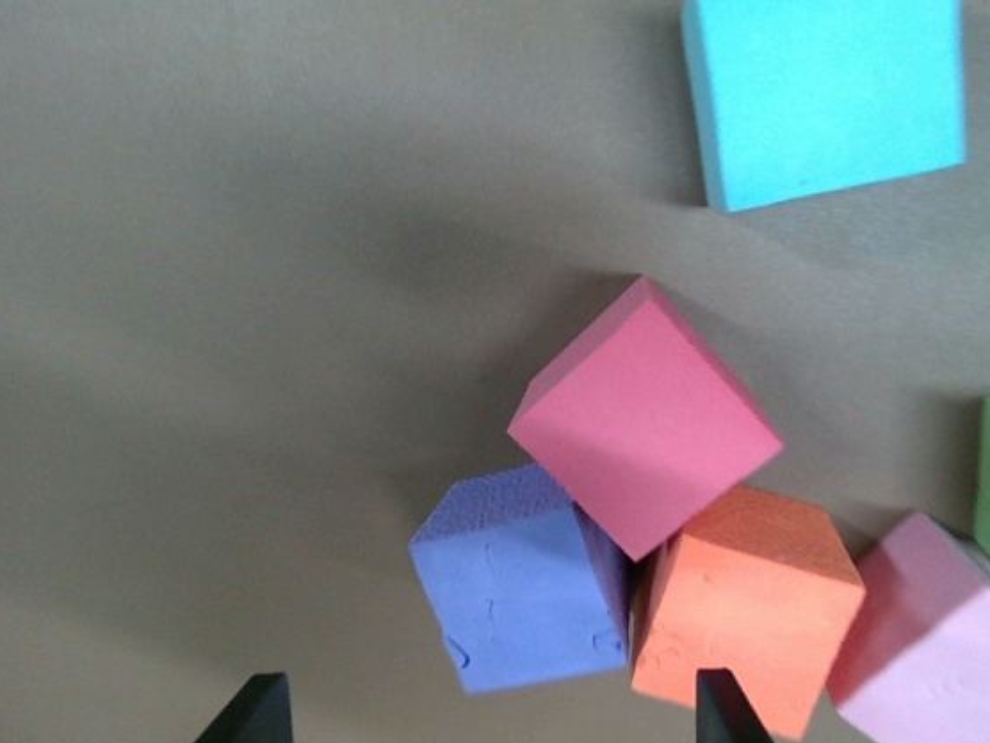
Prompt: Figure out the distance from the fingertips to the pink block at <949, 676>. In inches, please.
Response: ~5.7 in

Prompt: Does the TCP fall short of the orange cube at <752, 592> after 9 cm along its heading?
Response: no

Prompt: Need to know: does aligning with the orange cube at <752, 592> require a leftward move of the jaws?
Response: no

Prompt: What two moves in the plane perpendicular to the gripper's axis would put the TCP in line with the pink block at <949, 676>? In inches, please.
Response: right 5.4 in / down 0.8 in

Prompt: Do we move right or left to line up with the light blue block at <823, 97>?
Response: right

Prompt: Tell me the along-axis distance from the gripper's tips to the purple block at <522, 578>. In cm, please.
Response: ~6.0 cm

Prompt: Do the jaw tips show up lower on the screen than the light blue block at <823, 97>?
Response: yes

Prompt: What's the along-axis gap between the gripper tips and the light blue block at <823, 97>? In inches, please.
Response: ~0.9 in

